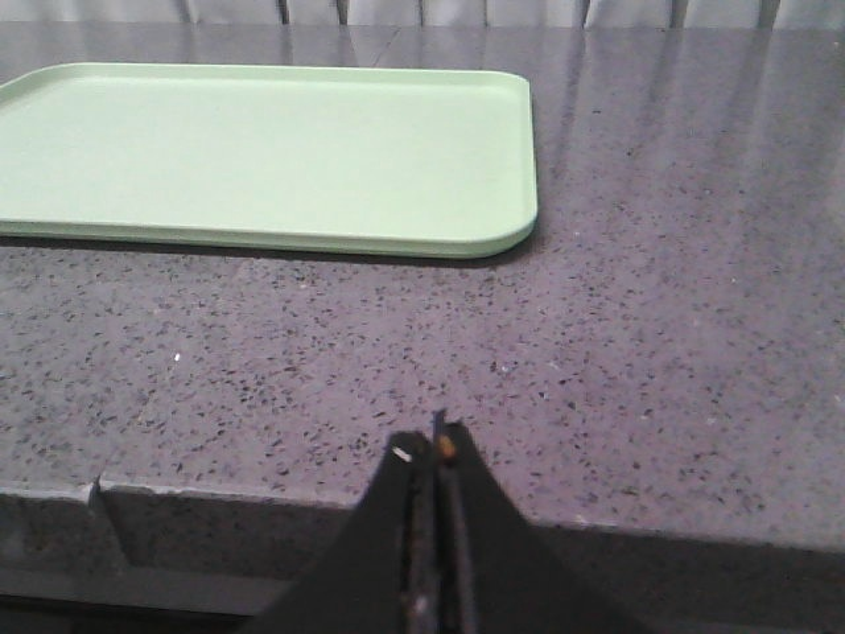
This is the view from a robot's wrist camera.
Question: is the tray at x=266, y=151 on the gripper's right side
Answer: No.

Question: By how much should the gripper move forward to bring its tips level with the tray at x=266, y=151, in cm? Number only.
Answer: 29.3

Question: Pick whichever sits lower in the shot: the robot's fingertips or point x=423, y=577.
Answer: Point x=423, y=577.

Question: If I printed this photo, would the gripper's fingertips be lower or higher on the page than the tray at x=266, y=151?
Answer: Lower.

